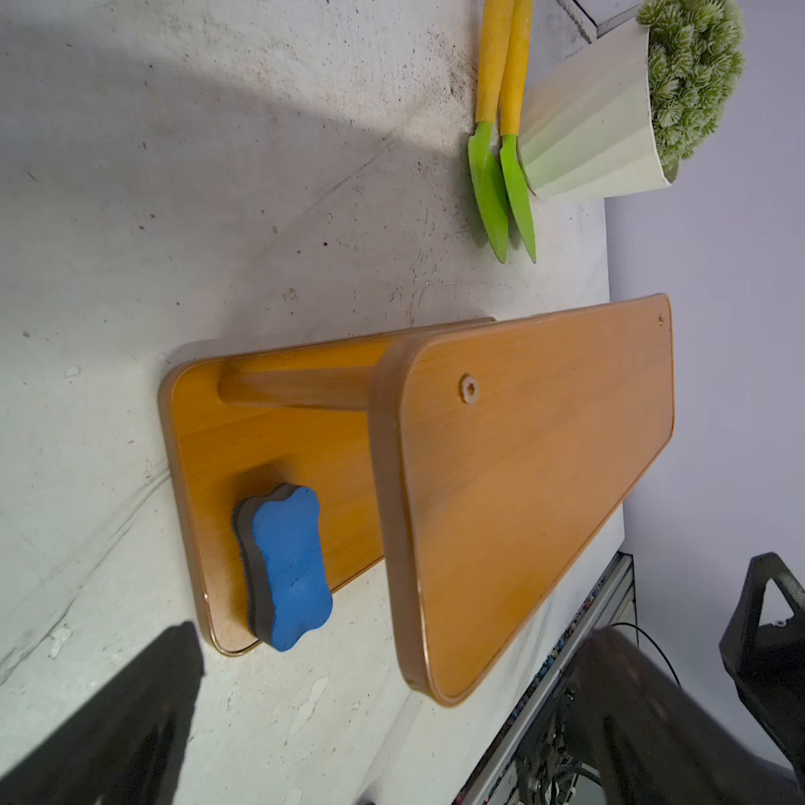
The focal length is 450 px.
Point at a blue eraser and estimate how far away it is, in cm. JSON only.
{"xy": [276, 521], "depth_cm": 21.5}
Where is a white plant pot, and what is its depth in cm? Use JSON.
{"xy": [589, 149], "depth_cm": 40.6}
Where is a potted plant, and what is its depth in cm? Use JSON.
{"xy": [624, 110], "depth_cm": 37.3}
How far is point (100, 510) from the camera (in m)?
0.19
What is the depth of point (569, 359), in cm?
18.3
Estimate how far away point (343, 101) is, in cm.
28.5
